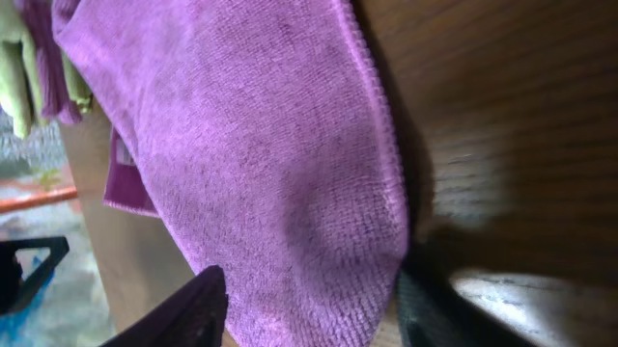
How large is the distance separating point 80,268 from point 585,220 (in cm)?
122.8

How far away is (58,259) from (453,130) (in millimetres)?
324

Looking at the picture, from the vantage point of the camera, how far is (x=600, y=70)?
0.06m

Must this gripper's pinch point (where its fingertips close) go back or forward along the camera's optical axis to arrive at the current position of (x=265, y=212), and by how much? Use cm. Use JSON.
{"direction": "forward", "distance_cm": 2.5}

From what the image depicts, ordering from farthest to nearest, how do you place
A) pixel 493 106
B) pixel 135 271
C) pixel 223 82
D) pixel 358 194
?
pixel 135 271
pixel 223 82
pixel 358 194
pixel 493 106

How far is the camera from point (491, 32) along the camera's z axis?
0.07 metres

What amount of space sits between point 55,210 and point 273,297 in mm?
1136

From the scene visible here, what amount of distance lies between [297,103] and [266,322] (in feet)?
0.25

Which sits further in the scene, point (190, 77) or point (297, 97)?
point (190, 77)

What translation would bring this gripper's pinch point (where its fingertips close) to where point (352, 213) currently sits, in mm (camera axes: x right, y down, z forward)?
(14, -23, -5)

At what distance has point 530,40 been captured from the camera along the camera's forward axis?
61mm

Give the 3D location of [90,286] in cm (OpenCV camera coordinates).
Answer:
(-68.7, 36.5, 98.7)

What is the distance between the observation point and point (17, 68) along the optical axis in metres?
0.34

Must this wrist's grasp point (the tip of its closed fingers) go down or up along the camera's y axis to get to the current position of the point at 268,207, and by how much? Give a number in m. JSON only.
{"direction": "up", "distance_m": 0.021}

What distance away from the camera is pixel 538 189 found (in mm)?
65

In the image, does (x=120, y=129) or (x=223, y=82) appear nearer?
(x=223, y=82)

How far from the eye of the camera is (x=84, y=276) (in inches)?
38.63

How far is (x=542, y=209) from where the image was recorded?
2.58 inches

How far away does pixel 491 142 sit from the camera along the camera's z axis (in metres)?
0.07

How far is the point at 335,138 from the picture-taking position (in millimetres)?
96

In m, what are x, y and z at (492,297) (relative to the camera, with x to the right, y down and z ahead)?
(0.046, 0.031, 0.077)

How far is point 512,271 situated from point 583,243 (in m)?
0.02

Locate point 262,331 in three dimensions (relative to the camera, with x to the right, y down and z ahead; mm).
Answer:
(-16, 56, 110)

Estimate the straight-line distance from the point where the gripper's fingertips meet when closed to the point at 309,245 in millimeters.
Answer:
13

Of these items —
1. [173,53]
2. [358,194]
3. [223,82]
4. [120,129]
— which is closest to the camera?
[358,194]

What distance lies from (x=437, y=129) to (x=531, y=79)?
22 mm
